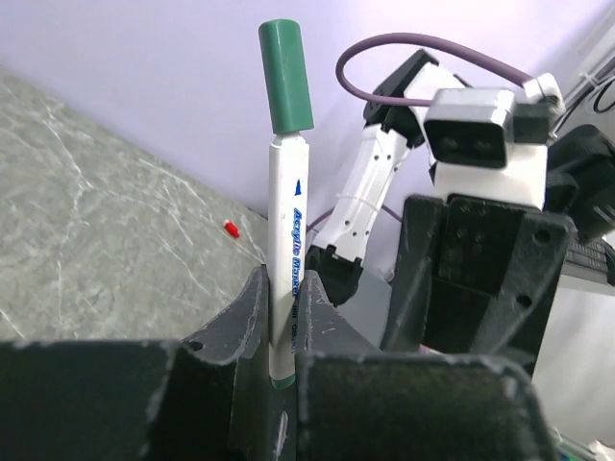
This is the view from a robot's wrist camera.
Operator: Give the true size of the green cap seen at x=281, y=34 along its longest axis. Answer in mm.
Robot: 31 mm.
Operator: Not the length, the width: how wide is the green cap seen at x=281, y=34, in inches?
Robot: 0.5 in.
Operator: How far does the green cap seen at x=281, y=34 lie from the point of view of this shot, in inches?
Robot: 4.1 in.
